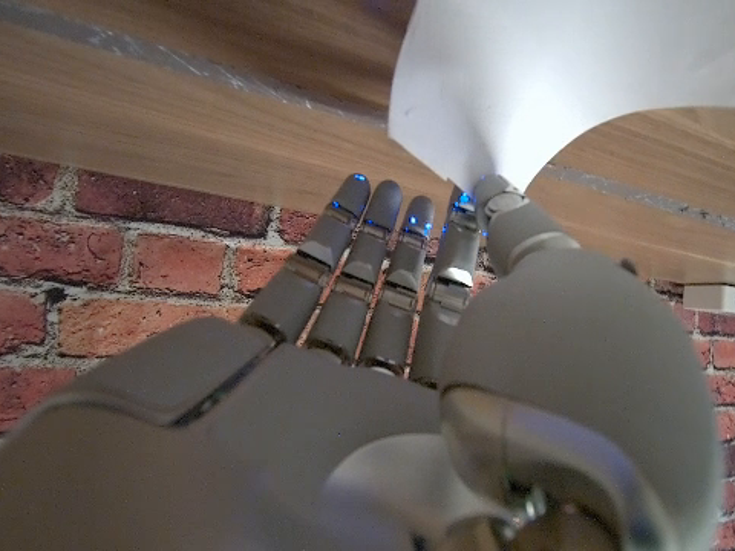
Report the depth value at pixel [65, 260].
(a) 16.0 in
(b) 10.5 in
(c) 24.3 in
a
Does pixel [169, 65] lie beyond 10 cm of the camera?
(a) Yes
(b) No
a
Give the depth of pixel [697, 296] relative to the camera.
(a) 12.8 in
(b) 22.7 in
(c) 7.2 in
b
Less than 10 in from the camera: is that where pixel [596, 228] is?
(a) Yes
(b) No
b
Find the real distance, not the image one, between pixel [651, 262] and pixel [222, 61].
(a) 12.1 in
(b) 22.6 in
b
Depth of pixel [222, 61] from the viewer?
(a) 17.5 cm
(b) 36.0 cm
a
